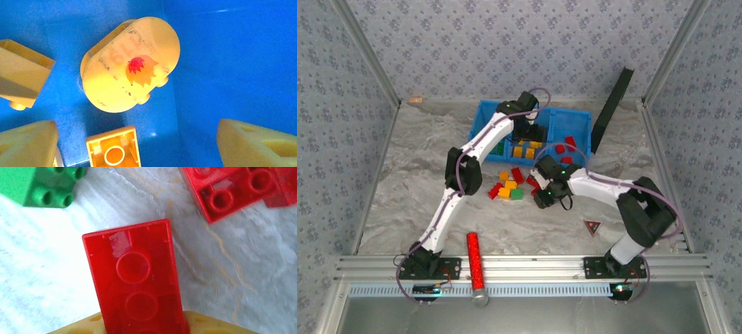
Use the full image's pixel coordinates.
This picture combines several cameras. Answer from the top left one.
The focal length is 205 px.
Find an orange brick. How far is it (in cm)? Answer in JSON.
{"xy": [114, 156], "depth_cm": 13.1}
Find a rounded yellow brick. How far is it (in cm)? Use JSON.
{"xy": [131, 64], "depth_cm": 11.6}
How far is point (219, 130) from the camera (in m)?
0.092
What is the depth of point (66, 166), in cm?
14.7
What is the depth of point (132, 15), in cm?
14.6
